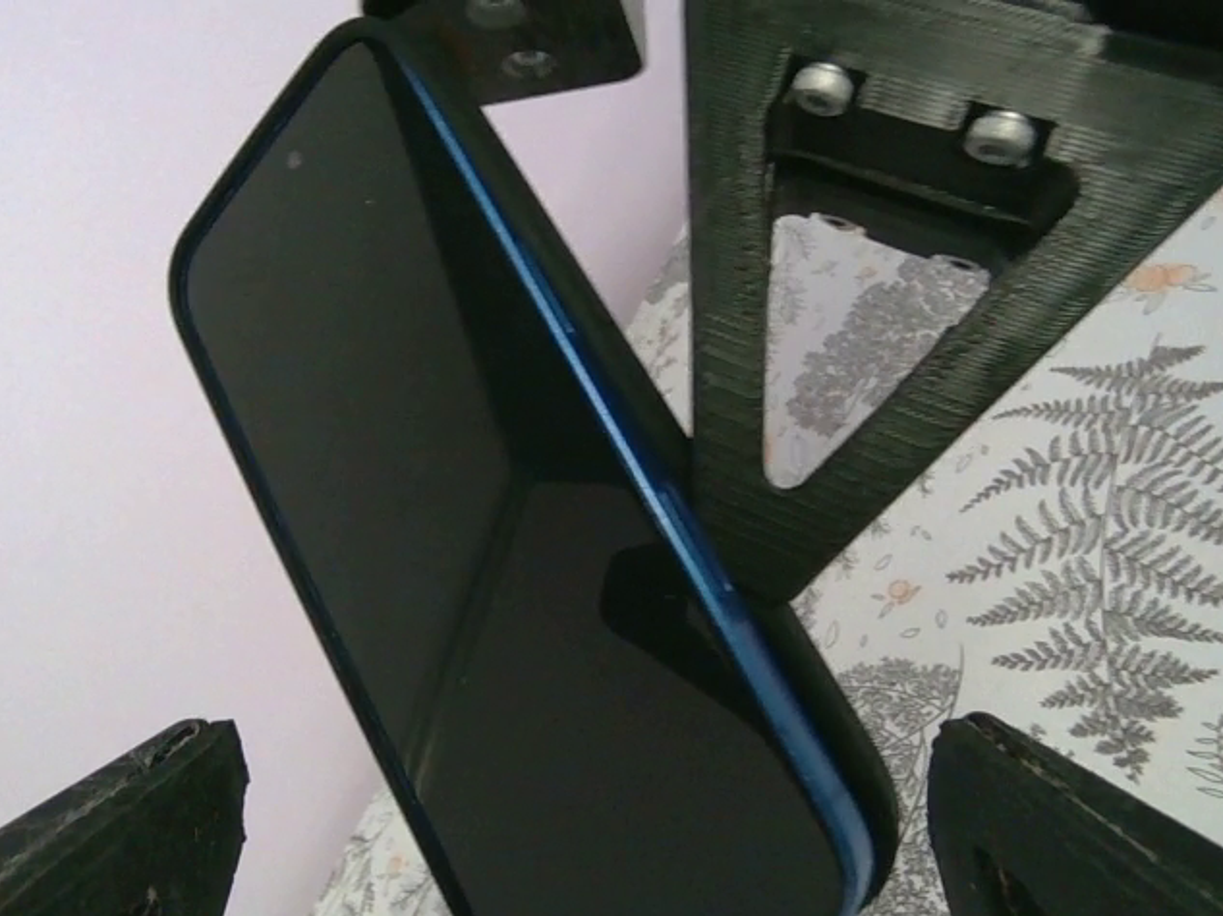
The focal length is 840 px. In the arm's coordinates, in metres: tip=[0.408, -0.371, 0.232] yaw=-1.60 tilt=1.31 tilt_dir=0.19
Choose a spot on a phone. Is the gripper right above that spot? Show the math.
Phone: at (623, 787)
Going straight down, the gripper lands at: (721, 837)
Gap right in the picture: about -0.012 m
Gap up in the picture: about 0.009 m
Picture right, in the arm's axes = (cos(yaw), sin(yaw)) = (cos(-1.60), sin(-1.60)) = (-0.029, -1.000)
Picture up, in the arm's axes = (-sin(yaw), cos(yaw)) = (1.000, -0.029)
Move = gap right * picture right + gap up * picture up = -0.012 * (-0.029, -1.000) + 0.009 * (1.000, -0.029) = (0.009, 0.012) m
Target = tip + move = (0.408, -0.371) + (0.009, 0.012) = (0.417, -0.359) m
Distance to move = sqrt(0.009^2 + 0.012^2) = 0.015 m
Lined up (within 0.02 m)? 0.015 < 0.02, so yes
